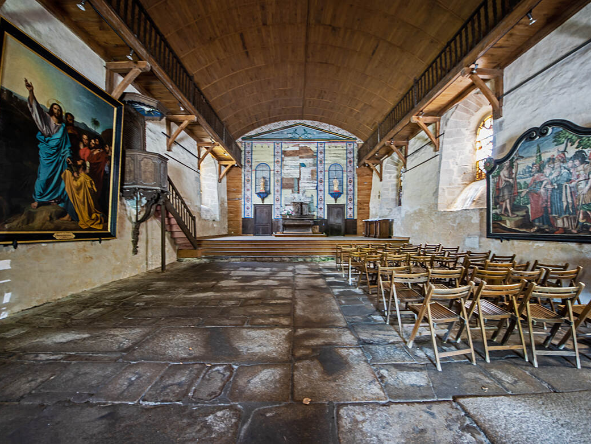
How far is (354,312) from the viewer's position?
3.21 m

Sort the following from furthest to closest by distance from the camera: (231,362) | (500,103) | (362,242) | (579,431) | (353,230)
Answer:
1. (353,230)
2. (362,242)
3. (500,103)
4. (231,362)
5. (579,431)

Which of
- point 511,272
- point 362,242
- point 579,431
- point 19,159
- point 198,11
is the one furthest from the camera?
point 362,242

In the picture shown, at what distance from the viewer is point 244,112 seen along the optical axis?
453 inches

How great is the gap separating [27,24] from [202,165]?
26.8 feet

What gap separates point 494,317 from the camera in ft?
7.02

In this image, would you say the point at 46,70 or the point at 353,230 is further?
the point at 353,230

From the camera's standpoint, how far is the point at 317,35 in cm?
752

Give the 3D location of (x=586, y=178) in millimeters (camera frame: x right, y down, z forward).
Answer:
(3881, -579, 3329)

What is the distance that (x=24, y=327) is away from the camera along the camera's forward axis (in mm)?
2873

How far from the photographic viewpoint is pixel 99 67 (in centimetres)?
490

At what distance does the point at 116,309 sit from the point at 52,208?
1.67m

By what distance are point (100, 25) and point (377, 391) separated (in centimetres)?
611

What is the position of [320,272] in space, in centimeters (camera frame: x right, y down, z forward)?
(60, 115, 600)

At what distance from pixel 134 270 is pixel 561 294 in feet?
22.1

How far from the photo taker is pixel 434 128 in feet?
25.2

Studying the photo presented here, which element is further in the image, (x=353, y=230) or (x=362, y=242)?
(x=353, y=230)

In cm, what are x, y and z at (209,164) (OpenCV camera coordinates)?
(-375, -254, 1188)

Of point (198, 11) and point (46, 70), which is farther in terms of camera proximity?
point (198, 11)

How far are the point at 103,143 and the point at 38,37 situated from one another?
148 centimetres

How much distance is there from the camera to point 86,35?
451 centimetres

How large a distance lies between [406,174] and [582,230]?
6.44 metres

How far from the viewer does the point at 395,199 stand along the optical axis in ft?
37.6
